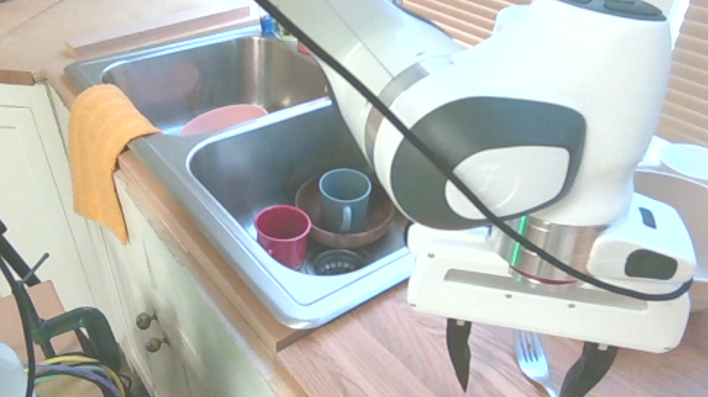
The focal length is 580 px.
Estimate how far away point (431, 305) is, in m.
0.462
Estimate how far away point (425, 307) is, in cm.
46.6
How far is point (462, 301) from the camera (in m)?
0.450
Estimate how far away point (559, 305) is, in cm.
42.4
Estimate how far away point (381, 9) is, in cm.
38.2
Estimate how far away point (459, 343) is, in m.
0.486
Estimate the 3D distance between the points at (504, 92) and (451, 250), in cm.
15.7
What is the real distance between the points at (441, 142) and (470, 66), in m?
0.049
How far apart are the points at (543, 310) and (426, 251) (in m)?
0.097
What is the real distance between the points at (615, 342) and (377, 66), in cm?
27.2
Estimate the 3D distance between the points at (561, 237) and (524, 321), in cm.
10.6
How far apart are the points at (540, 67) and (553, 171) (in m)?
0.056
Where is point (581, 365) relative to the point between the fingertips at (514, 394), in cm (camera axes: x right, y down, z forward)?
3.3, -4.2, -5.6
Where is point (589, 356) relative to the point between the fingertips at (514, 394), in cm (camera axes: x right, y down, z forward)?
3.6, -5.1, -6.3
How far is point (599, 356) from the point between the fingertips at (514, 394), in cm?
9.4
